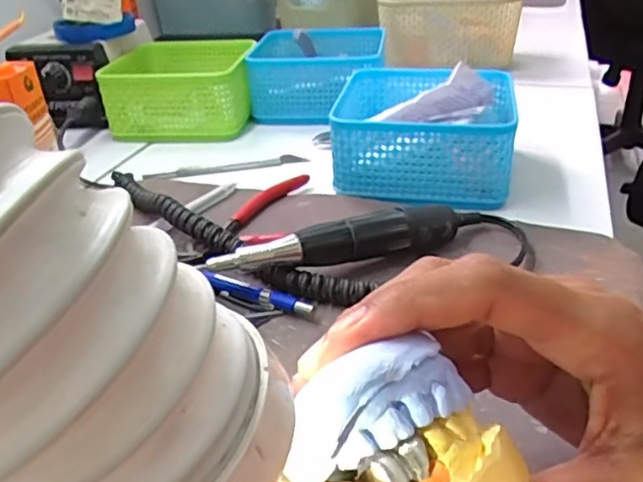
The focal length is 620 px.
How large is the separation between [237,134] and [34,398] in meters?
0.506

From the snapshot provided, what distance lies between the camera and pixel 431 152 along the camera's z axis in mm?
422

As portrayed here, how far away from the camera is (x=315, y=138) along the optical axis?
21.70 inches

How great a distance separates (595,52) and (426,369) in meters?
1.915

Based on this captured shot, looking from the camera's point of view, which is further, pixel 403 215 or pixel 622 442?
pixel 403 215

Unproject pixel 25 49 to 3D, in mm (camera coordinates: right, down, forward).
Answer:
(-279, -181, 582)

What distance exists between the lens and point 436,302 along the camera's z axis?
0.163 m

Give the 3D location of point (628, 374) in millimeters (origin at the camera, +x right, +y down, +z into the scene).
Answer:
(86, 38, 173)

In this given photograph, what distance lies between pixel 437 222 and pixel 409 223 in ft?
0.066

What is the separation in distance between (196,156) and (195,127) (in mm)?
27

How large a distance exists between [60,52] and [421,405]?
544 millimetres

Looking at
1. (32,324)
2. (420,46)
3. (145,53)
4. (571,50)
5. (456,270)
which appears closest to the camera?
(32,324)

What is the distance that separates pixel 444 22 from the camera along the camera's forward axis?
694 millimetres

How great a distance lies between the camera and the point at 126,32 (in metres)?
0.606

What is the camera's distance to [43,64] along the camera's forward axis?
577 mm

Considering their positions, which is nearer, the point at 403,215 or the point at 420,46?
the point at 403,215

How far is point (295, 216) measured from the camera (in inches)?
17.50

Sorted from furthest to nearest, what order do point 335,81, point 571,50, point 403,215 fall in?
point 571,50 > point 335,81 > point 403,215

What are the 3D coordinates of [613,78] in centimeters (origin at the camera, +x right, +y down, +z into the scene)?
(98.0, -54.5, 207.1)

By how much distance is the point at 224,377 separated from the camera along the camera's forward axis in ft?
0.373

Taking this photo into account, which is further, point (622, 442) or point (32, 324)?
point (622, 442)

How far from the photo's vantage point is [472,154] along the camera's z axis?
1.370 ft
